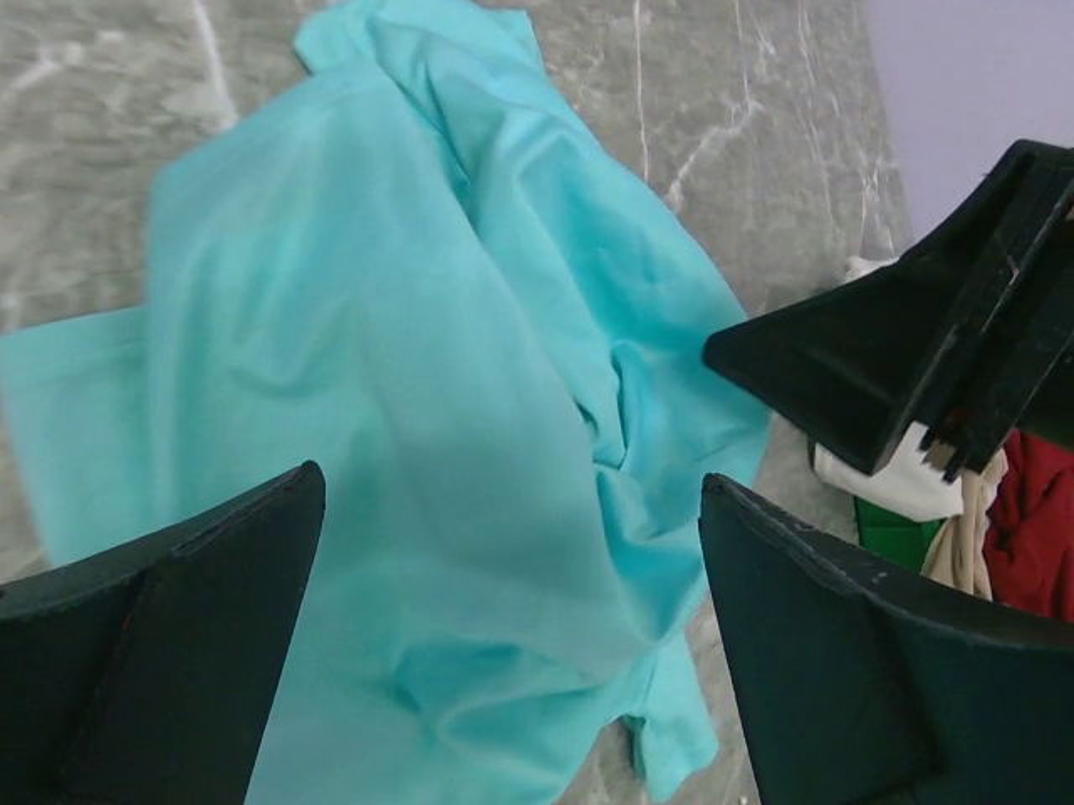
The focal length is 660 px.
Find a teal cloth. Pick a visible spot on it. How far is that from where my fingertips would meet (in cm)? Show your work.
Where the fingertips would meet: pixel (508, 484), depth ≈ 14.9 cm
Teal cloth: pixel (415, 292), depth ≈ 21.5 cm
Forward = object depth - fingertip depth = 21.5 - 14.9 = 6.6 cm
Right of the fingertips ≈ -3.3 cm
Down from the fingertips ≈ -5.5 cm
Total distance = sqrt(forward^2 + right^2 + down^2) = sqrt(6.6^2 + (-3.3)^2 + (-5.5)^2) = 9.2 cm
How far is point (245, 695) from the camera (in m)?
0.112
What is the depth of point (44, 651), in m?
0.066
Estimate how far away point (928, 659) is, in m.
0.062
